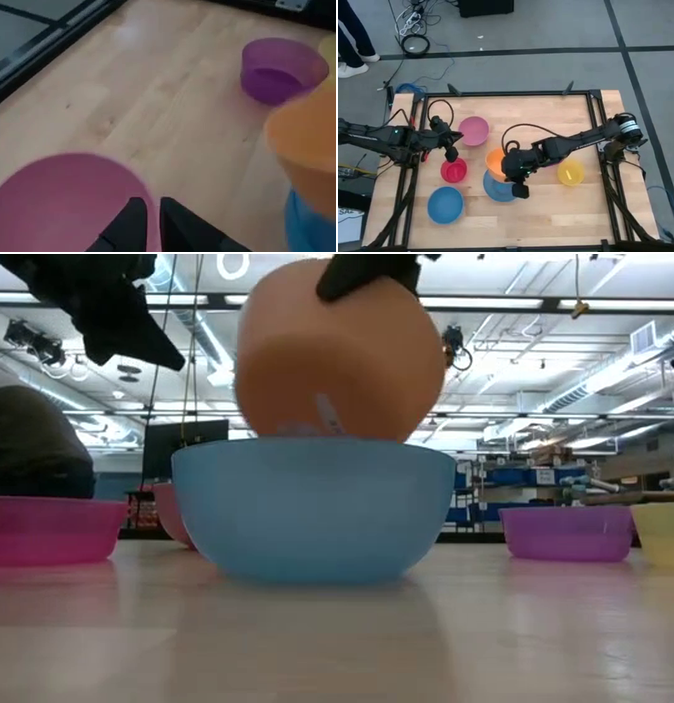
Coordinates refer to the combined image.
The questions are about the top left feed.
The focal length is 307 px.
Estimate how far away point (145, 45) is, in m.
0.533
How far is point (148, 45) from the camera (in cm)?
53.3
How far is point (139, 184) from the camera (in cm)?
27.1
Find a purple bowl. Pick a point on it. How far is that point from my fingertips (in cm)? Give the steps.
Where the fingertips would meet: at (156, 212), depth ≈ 11.0 cm
Purple bowl: at (281, 68), depth ≈ 48.4 cm
Forward = object depth − fingertip depth = 48.4 − 11.0 = 37.4 cm
Right of the fingertips ≈ 23.5 cm
Down from the fingertips ≈ -16.4 cm
Distance = √(forward² + right² + down²) = √(37.4² + 23.5² + (-16.4)²) = 47.1 cm
